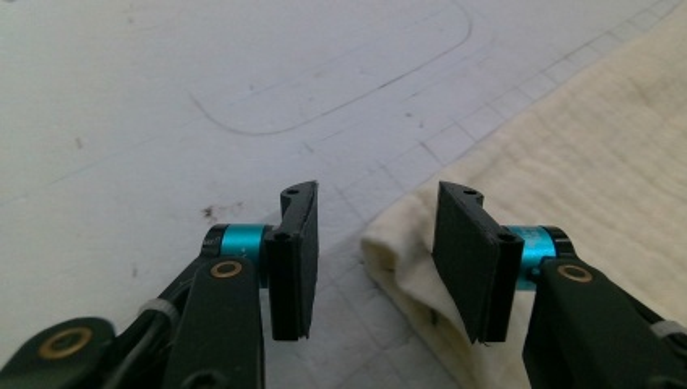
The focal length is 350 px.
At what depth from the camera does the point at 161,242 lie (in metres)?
0.110

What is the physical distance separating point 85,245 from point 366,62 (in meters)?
0.129

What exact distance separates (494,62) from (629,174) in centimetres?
7.4

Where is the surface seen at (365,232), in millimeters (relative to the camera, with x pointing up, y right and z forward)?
(-12, 7, 115)

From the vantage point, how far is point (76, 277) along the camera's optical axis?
10.3 centimetres

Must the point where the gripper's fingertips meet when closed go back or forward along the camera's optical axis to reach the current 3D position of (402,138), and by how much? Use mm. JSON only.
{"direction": "forward", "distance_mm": 26}

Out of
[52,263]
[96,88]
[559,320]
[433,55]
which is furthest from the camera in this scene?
[433,55]

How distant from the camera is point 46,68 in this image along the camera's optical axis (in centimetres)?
14.4

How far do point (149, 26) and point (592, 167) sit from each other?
0.661ft

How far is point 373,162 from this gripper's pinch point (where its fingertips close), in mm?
27

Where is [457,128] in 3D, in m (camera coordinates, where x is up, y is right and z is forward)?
(0.027, 0.047, 0.144)

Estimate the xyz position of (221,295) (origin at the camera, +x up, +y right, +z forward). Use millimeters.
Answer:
(-18, -21, 61)

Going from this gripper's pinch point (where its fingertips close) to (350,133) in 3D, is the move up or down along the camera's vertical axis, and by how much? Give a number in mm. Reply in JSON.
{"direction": "up", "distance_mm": 31}

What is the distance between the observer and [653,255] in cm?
12.1

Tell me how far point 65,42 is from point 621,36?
0.893ft

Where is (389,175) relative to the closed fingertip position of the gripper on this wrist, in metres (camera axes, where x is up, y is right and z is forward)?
(0.014, 0.007, 0.016)

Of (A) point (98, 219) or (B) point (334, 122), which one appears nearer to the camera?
(A) point (98, 219)

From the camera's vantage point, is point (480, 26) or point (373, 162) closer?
point (373, 162)

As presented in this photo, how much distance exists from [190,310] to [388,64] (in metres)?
0.138

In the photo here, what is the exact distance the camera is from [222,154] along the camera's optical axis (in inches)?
5.07

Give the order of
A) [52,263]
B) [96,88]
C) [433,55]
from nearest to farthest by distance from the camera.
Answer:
1. [52,263]
2. [96,88]
3. [433,55]

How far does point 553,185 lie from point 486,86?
0.054 m

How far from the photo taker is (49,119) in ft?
0.430

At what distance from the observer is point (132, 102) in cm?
13.8

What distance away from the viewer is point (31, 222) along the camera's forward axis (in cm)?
11.0

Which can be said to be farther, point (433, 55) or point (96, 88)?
point (433, 55)

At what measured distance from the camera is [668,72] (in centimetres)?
17.3
